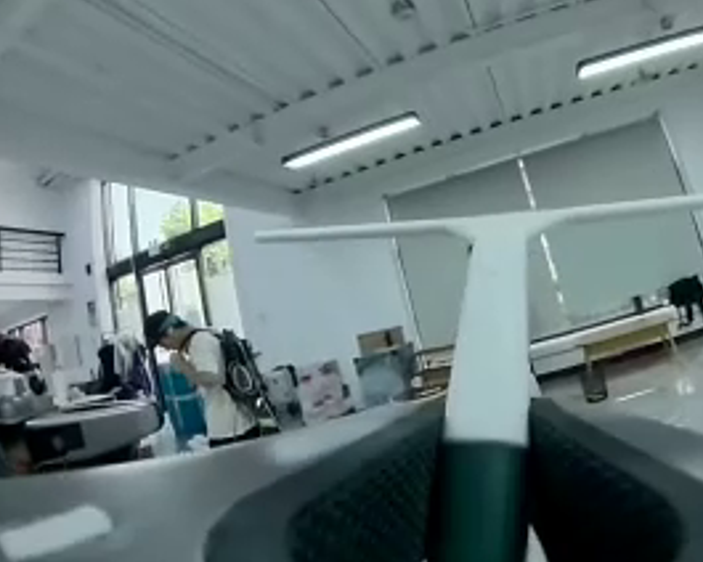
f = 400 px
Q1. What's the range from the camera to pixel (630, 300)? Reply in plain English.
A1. Relative to the camera, pixel (630, 300) sits at a depth of 390.5cm.

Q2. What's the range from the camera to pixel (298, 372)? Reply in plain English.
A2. Relative to the camera, pixel (298, 372) sits at a depth of 504.3cm.

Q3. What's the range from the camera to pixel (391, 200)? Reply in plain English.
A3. Relative to the camera, pixel (391, 200) sits at a depth of 512.4cm.

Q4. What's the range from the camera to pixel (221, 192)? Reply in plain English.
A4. Relative to the camera, pixel (221, 192) sits at a depth of 438.4cm.

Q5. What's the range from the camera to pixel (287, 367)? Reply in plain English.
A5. Relative to the camera, pixel (287, 367) sits at a depth of 523.5cm.

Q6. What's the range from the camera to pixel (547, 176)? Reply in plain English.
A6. Relative to the camera, pixel (547, 176) sits at a depth of 421.5cm.

